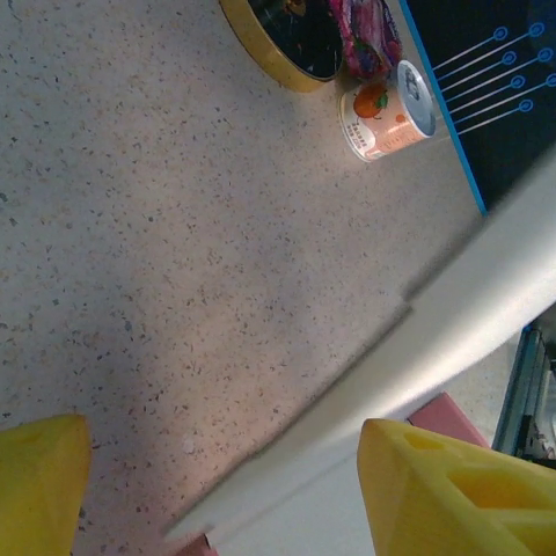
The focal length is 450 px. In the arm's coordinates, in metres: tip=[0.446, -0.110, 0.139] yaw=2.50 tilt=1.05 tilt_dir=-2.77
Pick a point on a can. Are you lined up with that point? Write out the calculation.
Can: at (386, 116)
Where the gripper would land, going straight down: (15, 440)
Gap right in the picture ~ 0.265 m
Gap up in the picture ~ 0.280 m
Picture right, in the arm's axes = (cos(yaw), sin(yaw)) = (cos(2.50), sin(2.50)) = (-0.801, 0.598)
Picture up, in the arm's axes = (-sin(yaw), cos(yaw)) = (-0.598, -0.801)
Move = gap right * picture right + gap up * picture up = 0.265 * (-0.801, 0.598) + 0.280 * (-0.598, -0.801) = (-0.380, -0.066) m
New position = tip + move = (0.446, -0.110) + (-0.380, -0.066) = (0.066, -0.176) m
Length of the move = sqrt((-0.380)**2 + (-0.066)**2) = 0.386 m
Lined up (within 0.02 m)? 0.386 >= 0.02, so no
